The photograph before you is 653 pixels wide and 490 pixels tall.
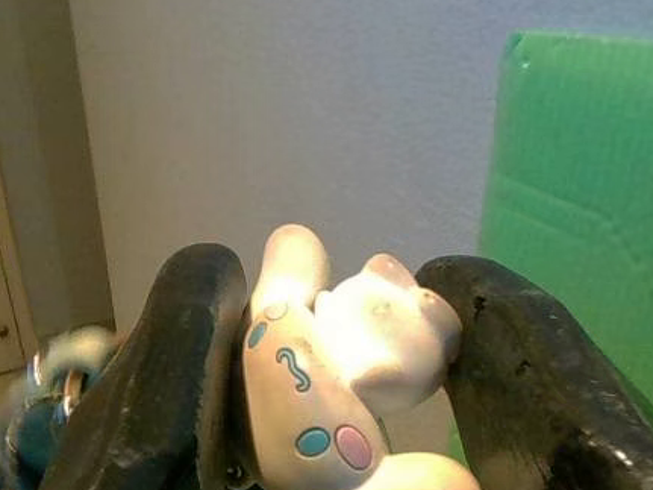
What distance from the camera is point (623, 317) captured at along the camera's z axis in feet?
0.525

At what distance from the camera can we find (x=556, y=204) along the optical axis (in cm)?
17.1

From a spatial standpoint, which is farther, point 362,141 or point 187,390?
point 362,141

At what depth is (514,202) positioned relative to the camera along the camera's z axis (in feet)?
0.603

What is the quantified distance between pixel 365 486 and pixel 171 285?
0.036m

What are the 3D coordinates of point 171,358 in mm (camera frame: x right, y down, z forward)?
(-17, 13, 64)

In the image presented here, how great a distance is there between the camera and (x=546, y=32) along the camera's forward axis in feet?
0.546

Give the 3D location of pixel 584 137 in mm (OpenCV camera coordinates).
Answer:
(67, -28, 160)

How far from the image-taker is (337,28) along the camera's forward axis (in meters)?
0.254

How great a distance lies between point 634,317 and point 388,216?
0.111 m

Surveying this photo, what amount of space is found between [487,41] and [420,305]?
0.130 metres

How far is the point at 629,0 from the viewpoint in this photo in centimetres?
14.7

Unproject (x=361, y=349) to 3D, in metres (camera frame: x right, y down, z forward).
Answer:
(0.004, 0.014, 0.081)

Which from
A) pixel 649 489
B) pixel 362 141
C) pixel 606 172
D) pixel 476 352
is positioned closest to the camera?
pixel 649 489

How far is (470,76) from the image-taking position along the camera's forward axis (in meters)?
0.195

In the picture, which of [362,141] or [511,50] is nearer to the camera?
[511,50]

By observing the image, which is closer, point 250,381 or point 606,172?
point 250,381

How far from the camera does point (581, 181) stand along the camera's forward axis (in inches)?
6.40

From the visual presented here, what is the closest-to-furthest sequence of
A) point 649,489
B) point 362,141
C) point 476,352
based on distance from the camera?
point 649,489 < point 476,352 < point 362,141

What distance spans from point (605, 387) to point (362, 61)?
201mm

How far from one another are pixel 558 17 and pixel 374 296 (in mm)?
118

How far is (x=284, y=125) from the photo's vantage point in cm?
30.9

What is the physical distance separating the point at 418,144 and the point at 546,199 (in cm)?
6.3
